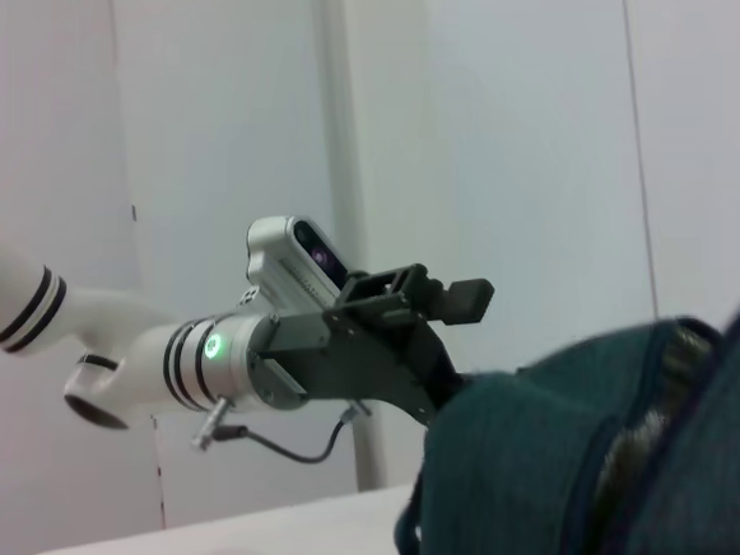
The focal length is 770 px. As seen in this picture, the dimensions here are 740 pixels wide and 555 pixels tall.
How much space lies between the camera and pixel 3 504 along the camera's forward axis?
56.16 inches

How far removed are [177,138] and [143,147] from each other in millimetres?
66

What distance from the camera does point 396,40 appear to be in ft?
3.946

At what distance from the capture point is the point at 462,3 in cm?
99.0

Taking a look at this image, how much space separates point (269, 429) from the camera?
4.888 feet

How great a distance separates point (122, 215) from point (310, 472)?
0.612 m

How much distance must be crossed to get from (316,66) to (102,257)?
547mm

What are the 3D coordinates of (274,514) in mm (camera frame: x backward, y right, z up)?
(-768, -94, -235)

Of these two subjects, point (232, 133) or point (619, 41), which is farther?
point (232, 133)

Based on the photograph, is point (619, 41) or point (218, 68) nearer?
point (619, 41)

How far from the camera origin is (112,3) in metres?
1.451

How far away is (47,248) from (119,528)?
54.6 centimetres

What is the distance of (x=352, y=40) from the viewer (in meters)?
1.384

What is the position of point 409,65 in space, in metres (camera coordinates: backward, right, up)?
(-1.167, 0.060, 0.320)

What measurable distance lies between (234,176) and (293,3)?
1.135ft

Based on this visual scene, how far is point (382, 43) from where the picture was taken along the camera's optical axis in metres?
1.254

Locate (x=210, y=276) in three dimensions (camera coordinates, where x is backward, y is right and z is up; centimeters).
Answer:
(-148.7, -30.6, 0.1)

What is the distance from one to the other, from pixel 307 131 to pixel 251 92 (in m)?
0.128

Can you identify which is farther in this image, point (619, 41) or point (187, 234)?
point (187, 234)

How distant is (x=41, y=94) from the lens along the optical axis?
145.2cm

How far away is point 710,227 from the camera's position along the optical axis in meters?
0.649
